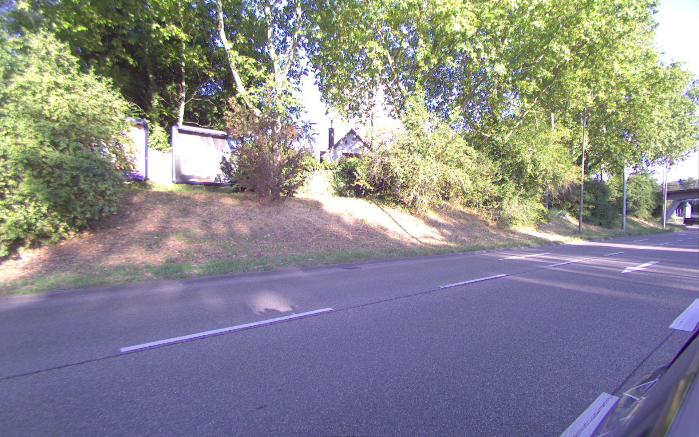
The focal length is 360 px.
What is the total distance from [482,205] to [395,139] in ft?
41.6

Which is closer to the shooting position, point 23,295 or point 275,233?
point 23,295

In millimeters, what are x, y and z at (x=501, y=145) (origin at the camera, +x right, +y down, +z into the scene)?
(12230, -5163, 28267)

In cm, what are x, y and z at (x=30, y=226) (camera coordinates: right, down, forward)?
(-827, 32, 950)

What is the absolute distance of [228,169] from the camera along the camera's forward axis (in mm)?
20326

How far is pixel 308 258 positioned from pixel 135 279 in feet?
15.2

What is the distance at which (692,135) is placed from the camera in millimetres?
47392

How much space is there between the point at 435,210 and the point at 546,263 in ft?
34.3

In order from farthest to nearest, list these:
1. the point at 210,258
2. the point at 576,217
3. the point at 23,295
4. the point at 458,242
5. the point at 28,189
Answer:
1. the point at 576,217
2. the point at 458,242
3. the point at 210,258
4. the point at 28,189
5. the point at 23,295

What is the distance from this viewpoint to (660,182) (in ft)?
178

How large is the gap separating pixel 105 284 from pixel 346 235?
9344 millimetres

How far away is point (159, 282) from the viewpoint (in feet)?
25.3

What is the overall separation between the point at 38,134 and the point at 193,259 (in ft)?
14.7

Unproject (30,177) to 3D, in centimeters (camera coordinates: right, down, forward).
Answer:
(-657, -74, 755)

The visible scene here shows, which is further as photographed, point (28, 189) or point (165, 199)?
point (165, 199)

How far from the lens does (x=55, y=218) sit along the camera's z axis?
33.8ft

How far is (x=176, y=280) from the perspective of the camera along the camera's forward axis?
26.0 ft

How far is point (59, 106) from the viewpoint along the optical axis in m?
8.91

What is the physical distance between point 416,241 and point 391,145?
17.1ft

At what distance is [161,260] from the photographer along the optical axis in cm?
969

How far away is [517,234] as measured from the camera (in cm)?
2294

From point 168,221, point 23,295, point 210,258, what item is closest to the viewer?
point 23,295

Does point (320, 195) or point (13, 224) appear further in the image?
point (320, 195)
